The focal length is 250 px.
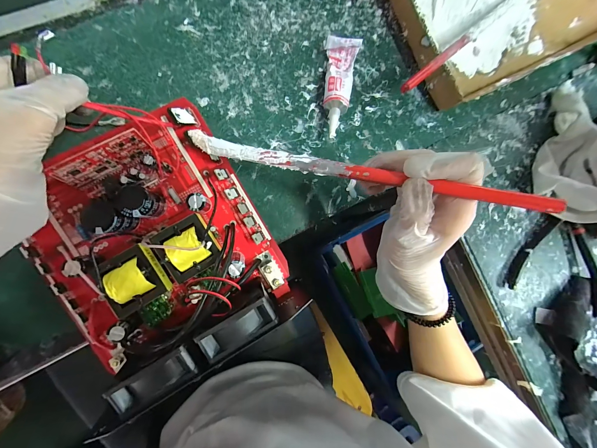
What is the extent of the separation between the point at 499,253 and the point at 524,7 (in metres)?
0.282

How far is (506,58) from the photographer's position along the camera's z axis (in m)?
0.292

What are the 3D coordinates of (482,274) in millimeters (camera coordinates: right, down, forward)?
(210, 58, 290)

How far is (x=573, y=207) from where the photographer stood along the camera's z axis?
276 millimetres

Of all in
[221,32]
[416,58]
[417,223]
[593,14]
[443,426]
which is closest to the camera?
[417,223]

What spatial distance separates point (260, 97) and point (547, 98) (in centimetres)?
33.4

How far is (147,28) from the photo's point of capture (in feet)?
0.763

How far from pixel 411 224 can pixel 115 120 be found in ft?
0.862

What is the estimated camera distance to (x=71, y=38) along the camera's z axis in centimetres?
22.3

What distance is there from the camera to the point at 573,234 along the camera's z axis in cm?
30.1

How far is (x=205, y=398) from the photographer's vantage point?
1.181ft

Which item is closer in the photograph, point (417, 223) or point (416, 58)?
point (417, 223)

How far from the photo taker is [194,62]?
0.792 feet

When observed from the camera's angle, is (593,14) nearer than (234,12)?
No

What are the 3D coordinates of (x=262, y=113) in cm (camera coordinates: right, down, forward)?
(-3.6, -11.0, 25.4)

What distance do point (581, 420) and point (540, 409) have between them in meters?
0.040

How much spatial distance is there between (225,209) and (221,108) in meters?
0.099

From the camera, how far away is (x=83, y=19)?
8.83 inches

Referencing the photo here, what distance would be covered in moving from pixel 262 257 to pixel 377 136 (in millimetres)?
178

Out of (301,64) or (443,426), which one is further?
(301,64)

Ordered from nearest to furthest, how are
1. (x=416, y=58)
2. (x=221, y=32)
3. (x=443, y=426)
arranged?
(x=443, y=426), (x=221, y=32), (x=416, y=58)

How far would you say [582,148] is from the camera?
0.276m

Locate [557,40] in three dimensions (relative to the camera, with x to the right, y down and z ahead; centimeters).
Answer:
(30.5, -21.6, 30.0)
